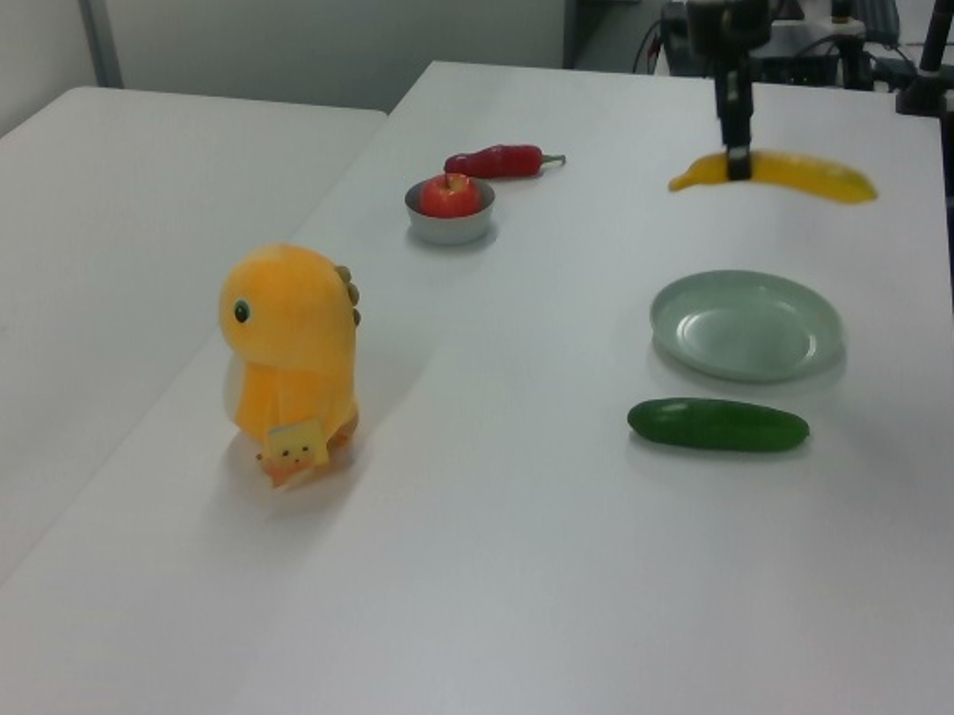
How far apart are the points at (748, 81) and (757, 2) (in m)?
0.074
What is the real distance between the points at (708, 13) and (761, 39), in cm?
5.7
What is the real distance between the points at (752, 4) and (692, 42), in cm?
6.6
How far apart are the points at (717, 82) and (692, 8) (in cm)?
7.5
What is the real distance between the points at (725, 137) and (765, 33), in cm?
10.0
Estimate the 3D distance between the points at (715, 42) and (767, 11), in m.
0.054
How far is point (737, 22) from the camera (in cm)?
103.2
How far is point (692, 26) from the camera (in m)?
1.060
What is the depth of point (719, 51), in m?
1.048
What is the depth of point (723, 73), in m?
1.054
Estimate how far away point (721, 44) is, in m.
1.045
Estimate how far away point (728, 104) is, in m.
1.051
